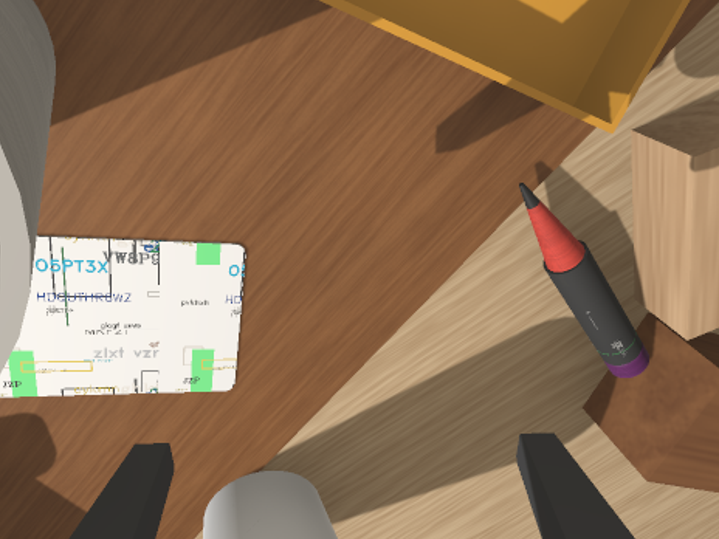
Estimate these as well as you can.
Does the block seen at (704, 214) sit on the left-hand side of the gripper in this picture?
No
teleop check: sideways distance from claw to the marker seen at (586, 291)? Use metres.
Right 0.082 metres
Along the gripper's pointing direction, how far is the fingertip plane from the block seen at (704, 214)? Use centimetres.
8.4 centimetres
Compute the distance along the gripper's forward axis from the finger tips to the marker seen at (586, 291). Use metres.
0.089 metres
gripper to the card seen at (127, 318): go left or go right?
Left
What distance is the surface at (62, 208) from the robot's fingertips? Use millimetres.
104 millimetres
